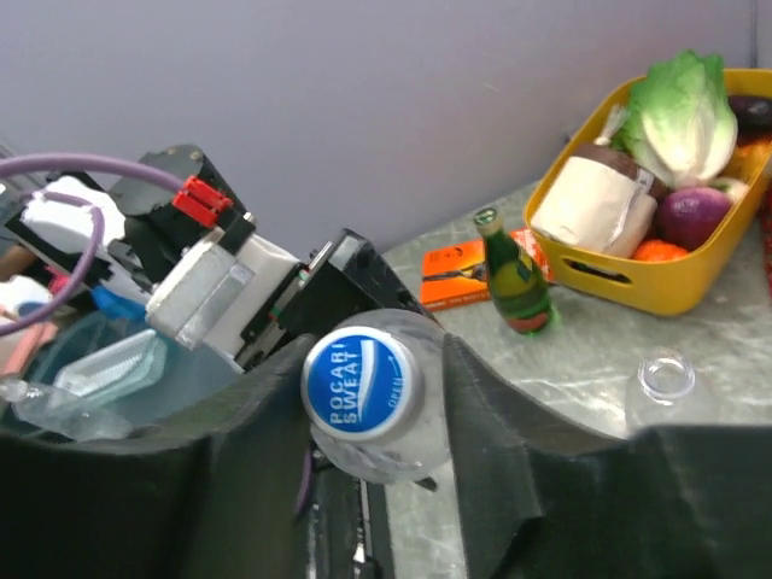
Could the robot's hand more easily wrap fully around the cap @ [363, 380] than around the bottle @ [519, 288]?
Yes

Turning the camera which way, right or left, would succeed in moving the bottle @ [519, 288] toward the centre of the frame?
Right

Which word should not go in the gap of 'in real life, the cap @ [363, 380] is ___ than the bottle @ [519, 288]', bigger or smaller?
Bigger

If every pixel's x is replaced by image width minus x, does the bottle @ [519, 288] then sit to the left or right of the cap @ [363, 380]?
Left

